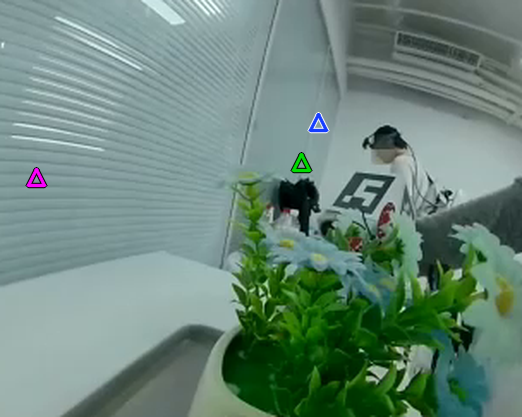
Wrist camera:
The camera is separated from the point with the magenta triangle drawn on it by 42.3 centimetres.
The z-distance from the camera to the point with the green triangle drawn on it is 216.4 centimetres.
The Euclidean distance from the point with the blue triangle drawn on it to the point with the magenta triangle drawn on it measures 231.5 centimetres.
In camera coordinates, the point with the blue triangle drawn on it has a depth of 242.1 centimetres.
